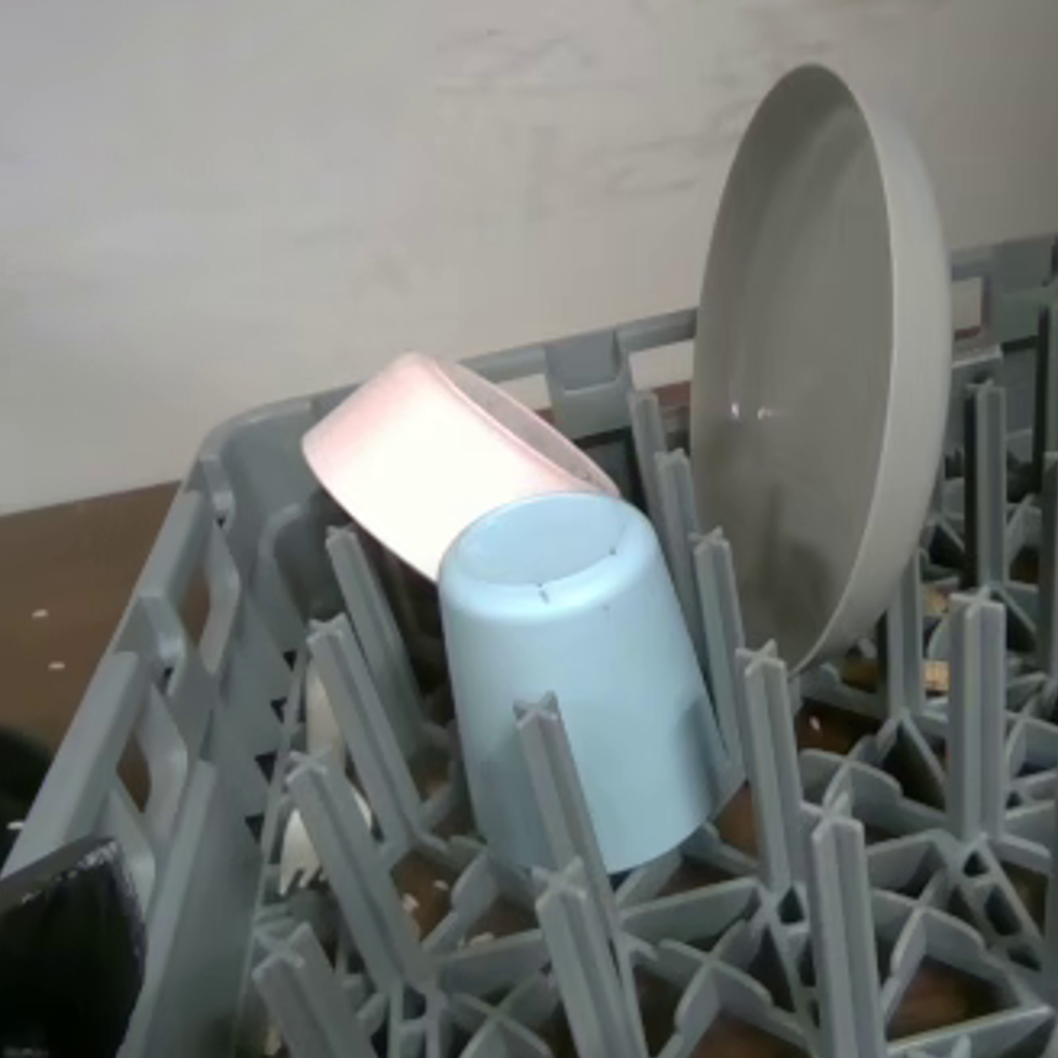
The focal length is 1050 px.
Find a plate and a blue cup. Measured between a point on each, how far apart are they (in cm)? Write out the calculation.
Plate: at (824, 301), depth ≈ 32.7 cm
Blue cup: at (559, 598), depth ≈ 25.2 cm
Difference across the image ≈ 11.6 cm
Depth difference = 32.7 − 25.2 = 7.5 cm
Total distance = √(difference across the image² + depth difference²) = √(11.6² + 7.5²) = 13.8 cm
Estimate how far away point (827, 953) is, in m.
0.213
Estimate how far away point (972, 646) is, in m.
0.254
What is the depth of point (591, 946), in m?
0.213
